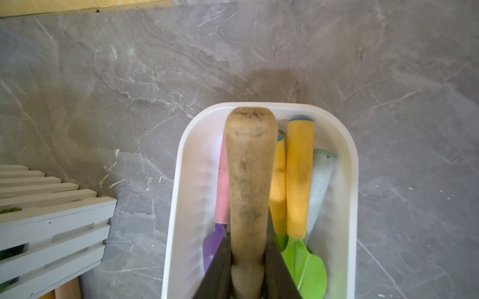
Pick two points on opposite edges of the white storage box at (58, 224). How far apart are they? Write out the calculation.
Real size ~ 14.6 cm
Edges: (58, 178), (58, 286)
Apparent size = 286 - 178 = 108 px
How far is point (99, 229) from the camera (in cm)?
23.1
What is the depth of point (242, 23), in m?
0.242
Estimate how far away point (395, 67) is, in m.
0.203
